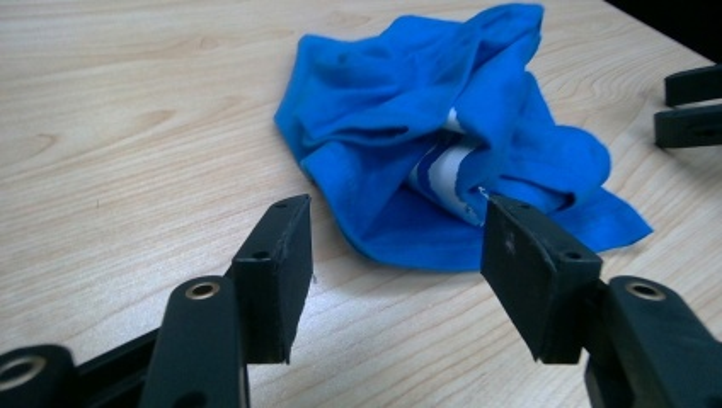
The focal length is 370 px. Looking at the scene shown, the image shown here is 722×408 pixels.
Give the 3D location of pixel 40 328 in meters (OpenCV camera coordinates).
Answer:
(-0.105, 0.041, 0.120)

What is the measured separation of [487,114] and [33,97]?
21.3cm

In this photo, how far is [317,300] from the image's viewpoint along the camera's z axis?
0.465ft

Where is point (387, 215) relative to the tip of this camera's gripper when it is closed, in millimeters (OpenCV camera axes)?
(2, -3, 52)

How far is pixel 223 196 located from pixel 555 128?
0.516ft

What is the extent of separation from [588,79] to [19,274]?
1.180 ft

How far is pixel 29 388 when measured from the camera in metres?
0.049

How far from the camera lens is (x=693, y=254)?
19.1 centimetres

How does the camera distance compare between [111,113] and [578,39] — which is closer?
[111,113]

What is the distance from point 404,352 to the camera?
0.444ft

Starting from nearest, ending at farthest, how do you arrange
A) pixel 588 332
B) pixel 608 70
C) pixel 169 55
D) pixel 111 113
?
pixel 588 332 → pixel 111 113 → pixel 169 55 → pixel 608 70

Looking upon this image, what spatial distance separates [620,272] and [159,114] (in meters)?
0.240

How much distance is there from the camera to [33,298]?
4.91 inches

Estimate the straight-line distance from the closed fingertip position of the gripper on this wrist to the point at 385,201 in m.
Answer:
0.040

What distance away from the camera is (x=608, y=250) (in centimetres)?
18.2

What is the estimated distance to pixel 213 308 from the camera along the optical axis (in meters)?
0.063

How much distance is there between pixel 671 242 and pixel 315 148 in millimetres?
191

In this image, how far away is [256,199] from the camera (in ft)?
0.541

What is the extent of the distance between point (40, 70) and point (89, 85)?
0.027 meters

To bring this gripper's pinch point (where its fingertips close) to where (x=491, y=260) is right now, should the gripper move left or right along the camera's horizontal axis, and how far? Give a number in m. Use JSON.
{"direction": "right", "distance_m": 0.024}

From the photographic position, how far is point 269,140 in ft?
0.620

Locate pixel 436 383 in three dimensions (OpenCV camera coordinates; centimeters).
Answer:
(2.7, 6.4, 13.1)

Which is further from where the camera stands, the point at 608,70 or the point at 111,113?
the point at 608,70

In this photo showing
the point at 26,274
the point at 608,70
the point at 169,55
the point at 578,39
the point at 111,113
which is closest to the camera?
the point at 26,274

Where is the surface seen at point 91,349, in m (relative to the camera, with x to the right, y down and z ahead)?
(-0.087, 0.047, 0.118)

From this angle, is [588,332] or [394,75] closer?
[588,332]

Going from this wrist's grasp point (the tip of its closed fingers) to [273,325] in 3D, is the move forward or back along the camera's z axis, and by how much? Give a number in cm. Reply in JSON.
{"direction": "back", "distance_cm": 4.1}
